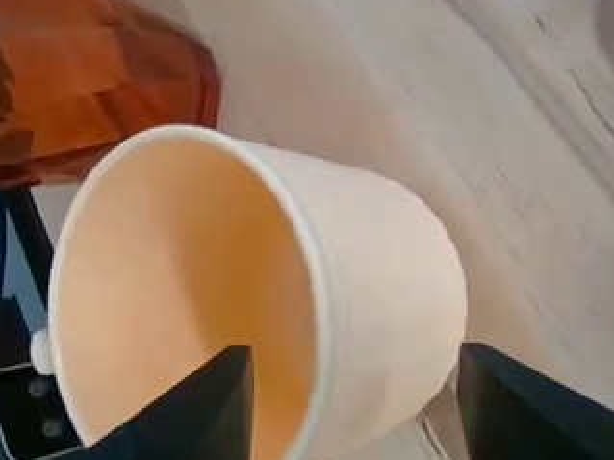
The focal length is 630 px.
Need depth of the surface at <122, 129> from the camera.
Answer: About 0.213 m
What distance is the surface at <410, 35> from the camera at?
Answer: About 0.209 m
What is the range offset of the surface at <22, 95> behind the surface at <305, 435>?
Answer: About 0.064 m
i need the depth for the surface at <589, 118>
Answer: About 0.176 m
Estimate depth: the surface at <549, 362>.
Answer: About 0.179 m
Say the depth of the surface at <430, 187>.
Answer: About 0.202 m
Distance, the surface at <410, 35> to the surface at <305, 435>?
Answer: About 0.142 m
